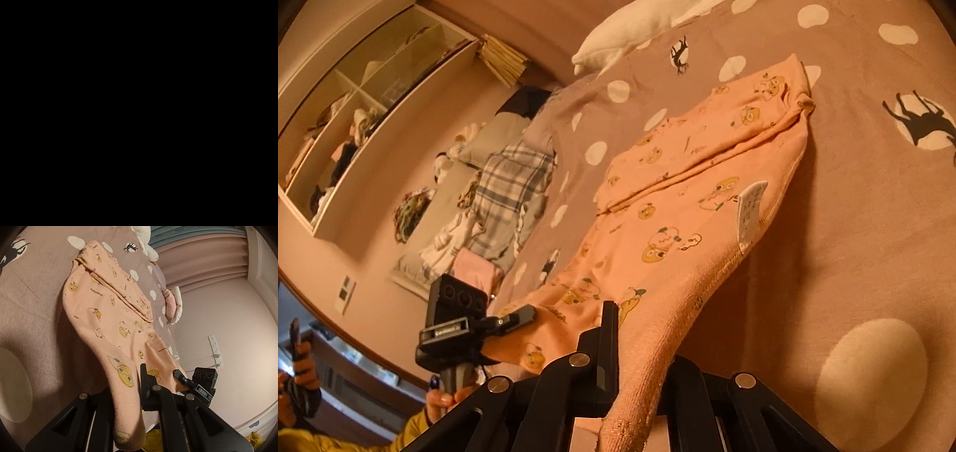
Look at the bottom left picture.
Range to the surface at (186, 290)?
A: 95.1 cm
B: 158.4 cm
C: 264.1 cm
B
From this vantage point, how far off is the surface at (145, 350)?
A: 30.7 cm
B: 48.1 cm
A
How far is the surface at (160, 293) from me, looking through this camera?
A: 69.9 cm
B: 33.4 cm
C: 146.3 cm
A
